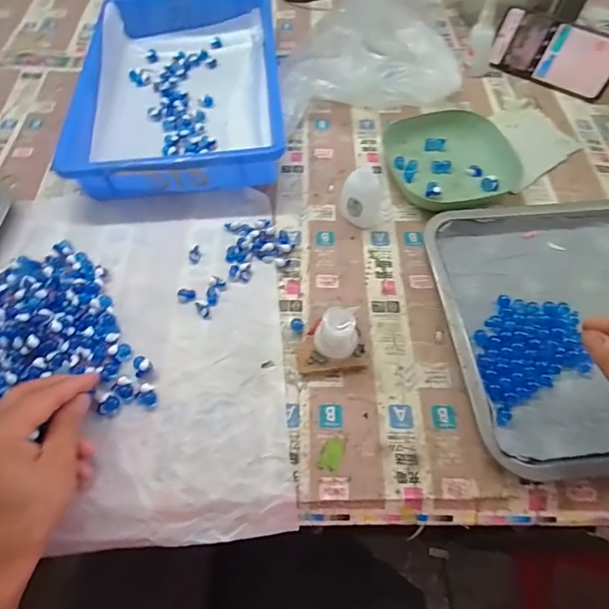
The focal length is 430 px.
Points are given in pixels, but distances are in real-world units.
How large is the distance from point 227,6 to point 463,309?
55.5 cm

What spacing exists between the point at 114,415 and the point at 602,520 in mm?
403

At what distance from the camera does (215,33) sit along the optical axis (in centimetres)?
61.5

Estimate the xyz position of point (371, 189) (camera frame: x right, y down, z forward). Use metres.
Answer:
(0.069, -0.120, 0.433)

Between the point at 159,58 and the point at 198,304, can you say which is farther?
the point at 159,58

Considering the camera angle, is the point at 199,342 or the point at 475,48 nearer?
the point at 199,342

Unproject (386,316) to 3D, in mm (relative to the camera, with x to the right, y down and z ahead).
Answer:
(81, 10, 420)

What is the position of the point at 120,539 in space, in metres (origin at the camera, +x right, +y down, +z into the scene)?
(-0.139, 0.176, 0.333)

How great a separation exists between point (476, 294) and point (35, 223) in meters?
0.478

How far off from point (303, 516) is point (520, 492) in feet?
0.557

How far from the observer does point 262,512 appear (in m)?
0.339

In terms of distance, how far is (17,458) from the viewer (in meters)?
0.287

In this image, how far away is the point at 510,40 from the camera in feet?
1.898

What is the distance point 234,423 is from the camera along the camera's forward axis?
367 mm

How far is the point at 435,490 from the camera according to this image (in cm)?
34.6

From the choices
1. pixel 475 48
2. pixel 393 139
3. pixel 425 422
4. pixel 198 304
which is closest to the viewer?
pixel 425 422

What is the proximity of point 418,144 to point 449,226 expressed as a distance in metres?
0.139

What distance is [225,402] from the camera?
0.375 m

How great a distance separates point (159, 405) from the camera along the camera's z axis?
1.227 feet

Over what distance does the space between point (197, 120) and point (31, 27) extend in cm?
39.6

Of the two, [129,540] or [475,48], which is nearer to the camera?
[129,540]

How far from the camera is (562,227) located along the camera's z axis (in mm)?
454

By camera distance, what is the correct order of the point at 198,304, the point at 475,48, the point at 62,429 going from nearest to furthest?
the point at 62,429, the point at 198,304, the point at 475,48
